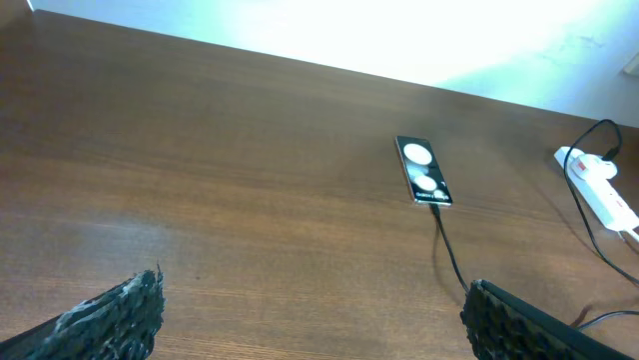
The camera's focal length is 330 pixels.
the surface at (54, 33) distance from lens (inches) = 25.7
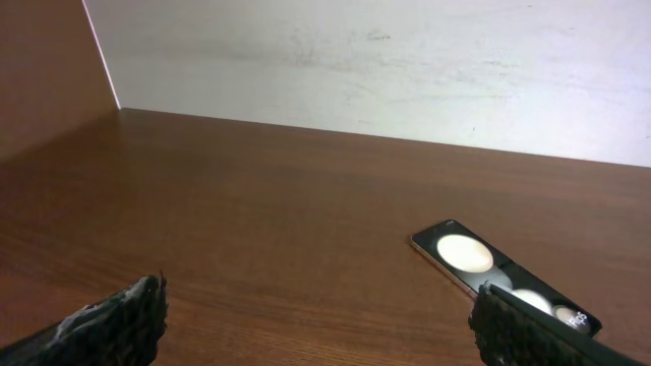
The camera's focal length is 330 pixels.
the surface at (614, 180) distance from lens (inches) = 20.0
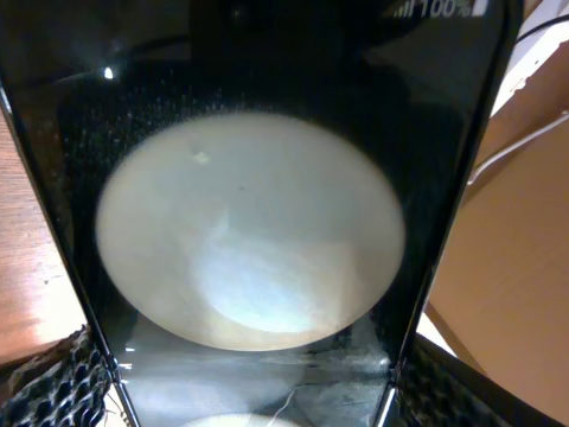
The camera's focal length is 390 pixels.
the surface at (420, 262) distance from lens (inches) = 3.2
